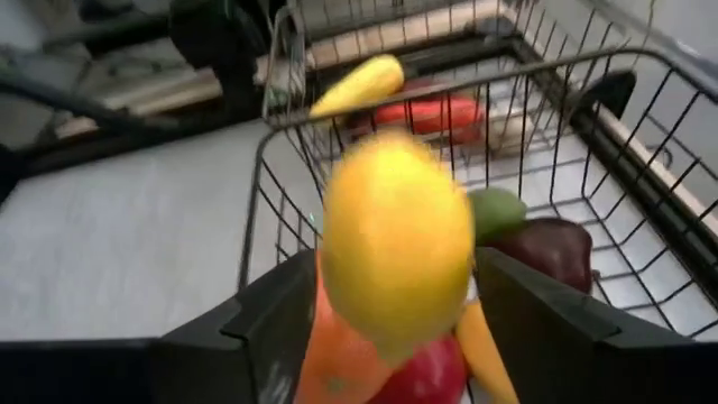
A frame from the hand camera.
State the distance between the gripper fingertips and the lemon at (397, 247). 0.015 meters in a straight line.
